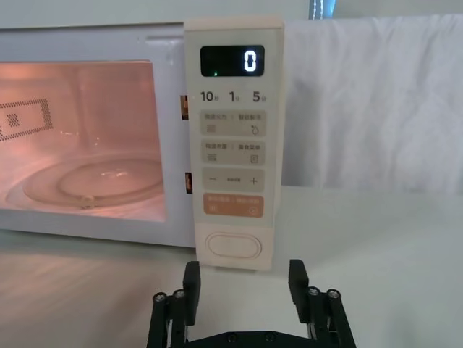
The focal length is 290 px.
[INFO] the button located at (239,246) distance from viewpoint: 29.1 cm
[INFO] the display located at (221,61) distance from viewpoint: 23.2 cm
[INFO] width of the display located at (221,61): 2.3 cm
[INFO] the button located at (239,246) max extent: 5.7 cm
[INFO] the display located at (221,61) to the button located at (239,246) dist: 17.6 cm
